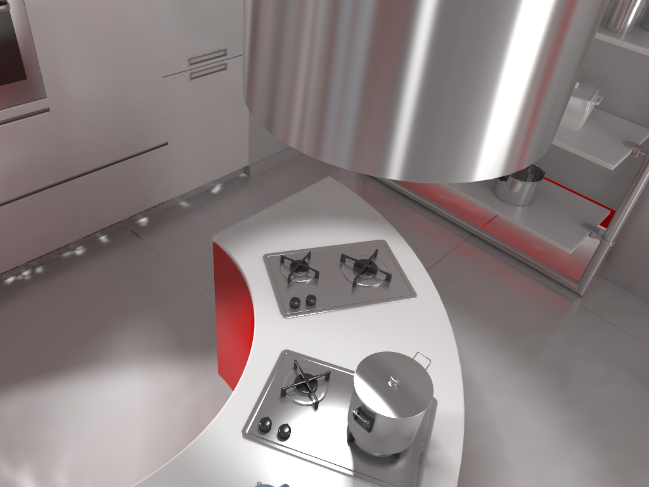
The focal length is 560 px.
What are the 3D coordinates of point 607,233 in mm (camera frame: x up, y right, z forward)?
(52, 1485, 2950)

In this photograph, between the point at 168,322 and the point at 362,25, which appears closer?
the point at 362,25

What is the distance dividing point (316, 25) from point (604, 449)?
2401mm

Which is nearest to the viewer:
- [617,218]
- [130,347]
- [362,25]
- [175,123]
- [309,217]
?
[362,25]

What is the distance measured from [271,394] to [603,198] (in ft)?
8.38

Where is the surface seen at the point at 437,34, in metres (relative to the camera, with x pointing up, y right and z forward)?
(0.29, 0.16, 0.78)

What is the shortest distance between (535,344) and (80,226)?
2.48 m

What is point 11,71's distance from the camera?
236cm

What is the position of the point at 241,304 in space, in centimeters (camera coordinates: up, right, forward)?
(-21, -29, 196)

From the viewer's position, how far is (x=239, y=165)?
12.2 feet

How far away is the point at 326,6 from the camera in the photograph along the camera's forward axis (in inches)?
31.7

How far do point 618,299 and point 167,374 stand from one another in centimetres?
252

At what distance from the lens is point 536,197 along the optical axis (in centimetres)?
322

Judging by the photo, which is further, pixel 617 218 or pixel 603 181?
pixel 603 181

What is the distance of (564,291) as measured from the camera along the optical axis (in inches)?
128

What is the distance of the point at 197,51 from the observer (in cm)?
301

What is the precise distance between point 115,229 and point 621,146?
2.73 metres

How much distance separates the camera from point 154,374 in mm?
2550

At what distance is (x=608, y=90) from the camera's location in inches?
117

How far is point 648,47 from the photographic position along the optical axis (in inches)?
89.2

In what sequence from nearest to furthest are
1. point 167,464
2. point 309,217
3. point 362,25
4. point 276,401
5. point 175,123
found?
point 362,25, point 167,464, point 276,401, point 309,217, point 175,123

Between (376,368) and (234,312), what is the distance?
2.82 ft
